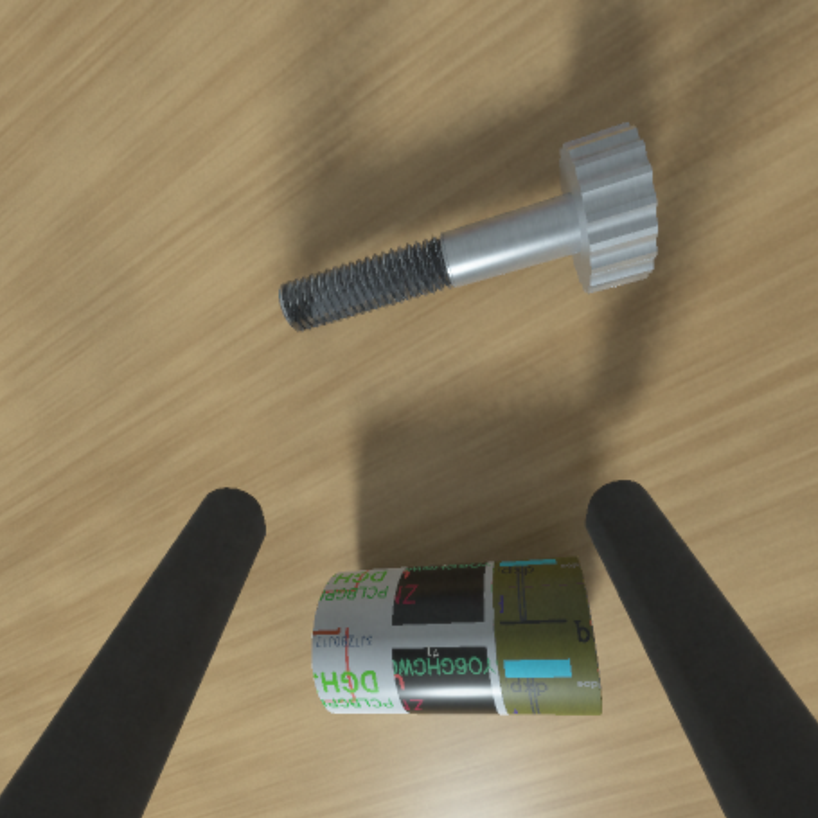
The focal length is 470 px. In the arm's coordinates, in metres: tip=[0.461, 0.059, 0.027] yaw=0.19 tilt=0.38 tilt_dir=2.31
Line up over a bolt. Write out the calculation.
Bolt: pixel (509, 241)
Spot straight below the gripper: (445, 478)
Error right in the picture ≈ 0.016 m
Error up in the picture ≈ 0.054 m
Picture right, in the arm's axes = (cos(yaw), sin(yaw)) = (cos(0.19), sin(0.19)) = (0.982, 0.189)
Picture up, in the arm's axes = (-sin(yaw), cos(yaw)) = (-0.189, 0.982)
Move = error right × picture right + error up × picture up = 0.016 × (0.982, 0.189) + 0.054 × (-0.189, 0.982) = (0.006, 0.056) m
Goal = tip + move = (0.461, 0.059) + (0.006, 0.056) = (0.467, 0.115) m
Length of the move = √(0.006² + 0.056²) = 0.056 m
Lined up before moving (within 0.02 m)? 0.056 ≥ 0.02, so no
